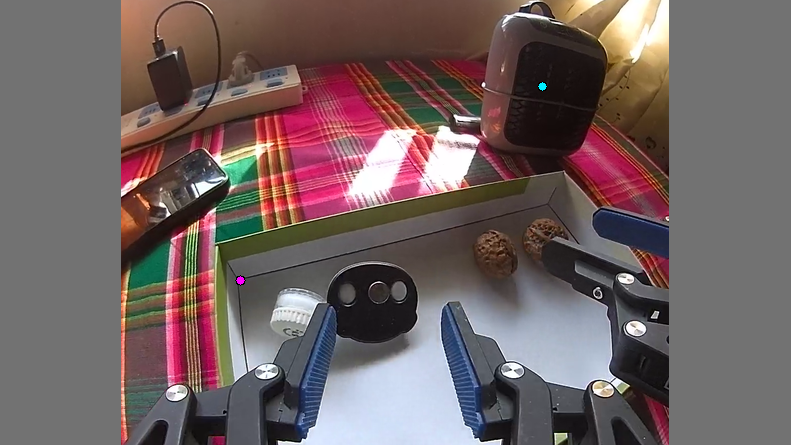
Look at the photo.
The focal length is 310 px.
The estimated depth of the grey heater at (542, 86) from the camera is 0.222 meters.
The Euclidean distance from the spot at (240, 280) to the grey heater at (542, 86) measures 0.268 meters.
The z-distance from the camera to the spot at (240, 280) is 0.169 meters.
